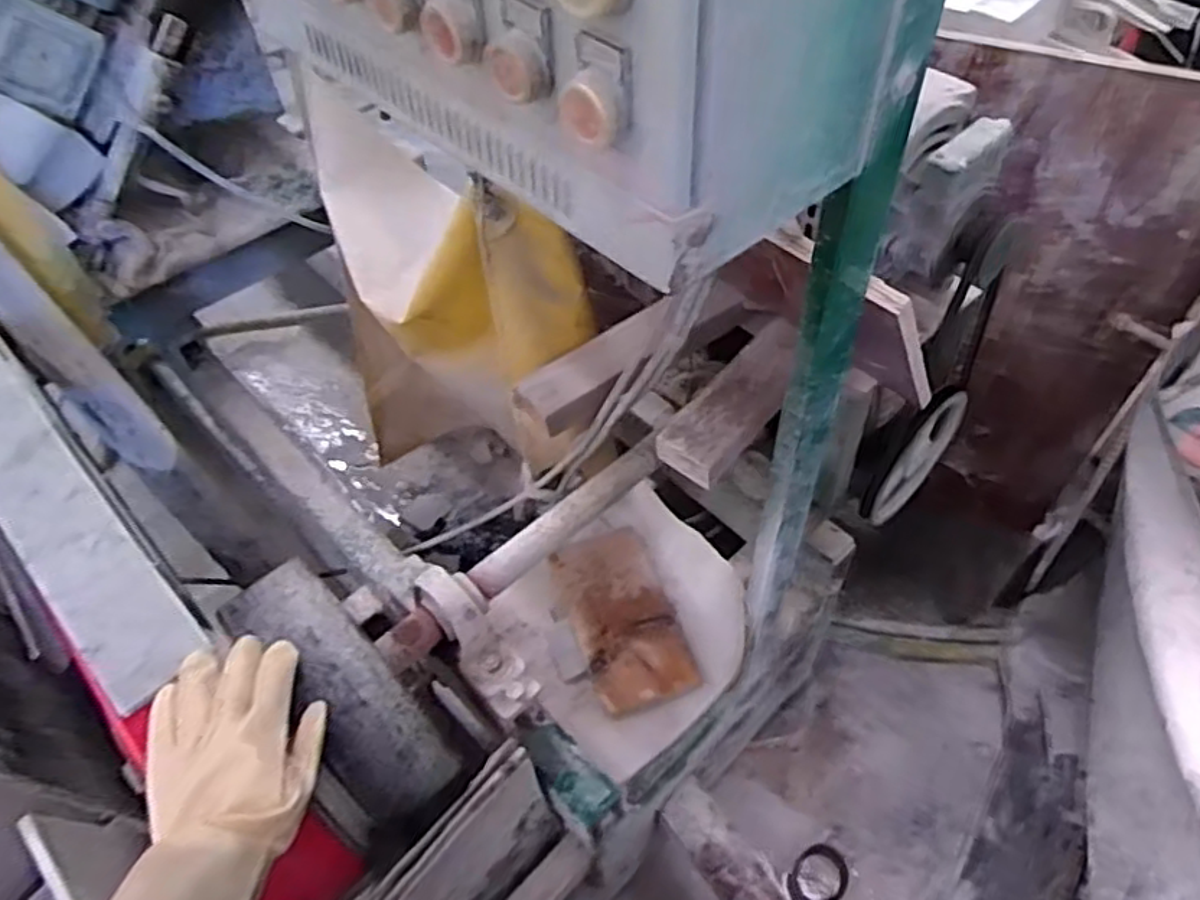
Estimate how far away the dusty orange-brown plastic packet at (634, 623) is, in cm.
105.0
